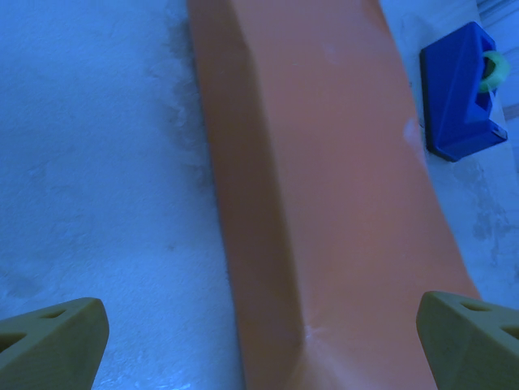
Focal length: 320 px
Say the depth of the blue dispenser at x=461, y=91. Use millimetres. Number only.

368

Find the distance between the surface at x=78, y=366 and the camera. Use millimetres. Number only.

82

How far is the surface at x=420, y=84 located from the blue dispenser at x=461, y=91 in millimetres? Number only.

56

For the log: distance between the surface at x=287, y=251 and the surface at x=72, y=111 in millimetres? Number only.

141

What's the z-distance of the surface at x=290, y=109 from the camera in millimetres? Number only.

173

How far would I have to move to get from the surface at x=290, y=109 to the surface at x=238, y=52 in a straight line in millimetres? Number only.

43

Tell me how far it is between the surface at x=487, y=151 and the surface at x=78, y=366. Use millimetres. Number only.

591

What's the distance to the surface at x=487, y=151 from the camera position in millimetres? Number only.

493

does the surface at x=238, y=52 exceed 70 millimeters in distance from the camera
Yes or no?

Yes.

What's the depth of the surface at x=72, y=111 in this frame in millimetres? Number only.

176

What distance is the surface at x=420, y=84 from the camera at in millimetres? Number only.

412

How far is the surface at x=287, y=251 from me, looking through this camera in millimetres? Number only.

156

